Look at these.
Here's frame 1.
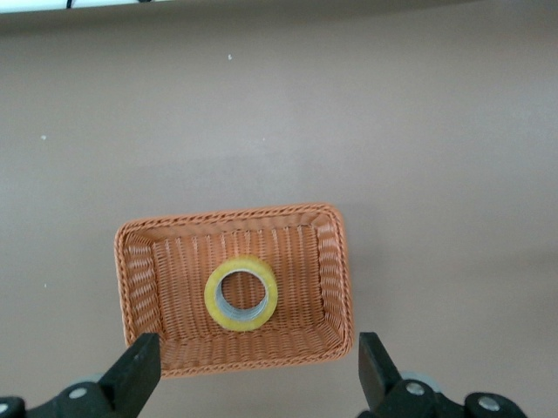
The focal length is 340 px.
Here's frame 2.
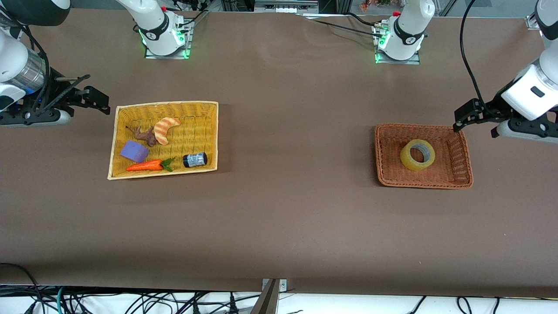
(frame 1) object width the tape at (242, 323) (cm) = 11.1
